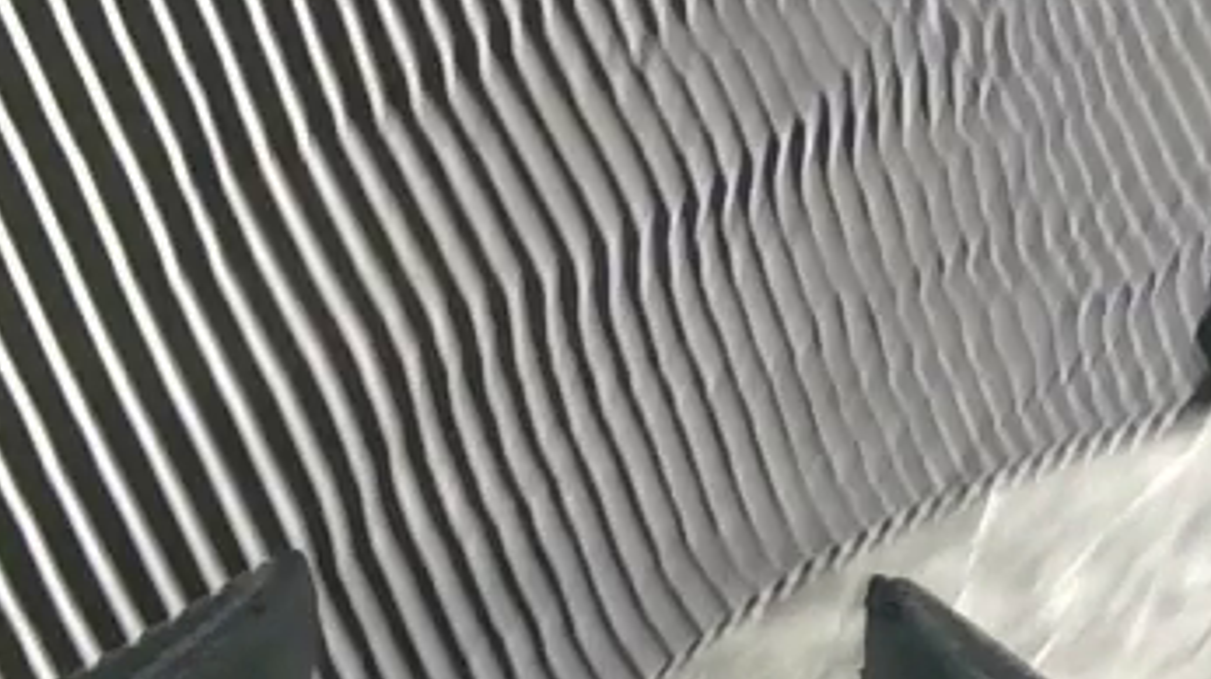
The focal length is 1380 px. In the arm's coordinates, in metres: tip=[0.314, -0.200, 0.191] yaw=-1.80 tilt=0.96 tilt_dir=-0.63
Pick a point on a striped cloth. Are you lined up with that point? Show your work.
Striped cloth: at (523, 103)
Where the gripper would land, going straight down: (233, 493)
Gap right in the picture ≈ 0.067 m
Gap up in the picture ≈ 0.093 m
Picture right, in the arm's axes = (cos(yaw), sin(yaw)) = (cos(-1.80), sin(-1.80)) = (-0.227, -0.974)
Picture up, in the arm's axes = (-sin(yaw), cos(yaw)) = (0.974, -0.227)
Move = gap right × picture right + gap up × picture up = 0.067 × (-0.227, -0.974) + 0.093 × (0.974, -0.227) = (0.075, -0.086) m
Target = tip + move = (0.314, -0.200) + (0.075, -0.086) = (0.389, -0.286) m
Distance to move = √(0.075² + (-0.086)²) = 0.114 m
Lined up (within 0.02 m)? 0.114 ≥ 0.02, so no
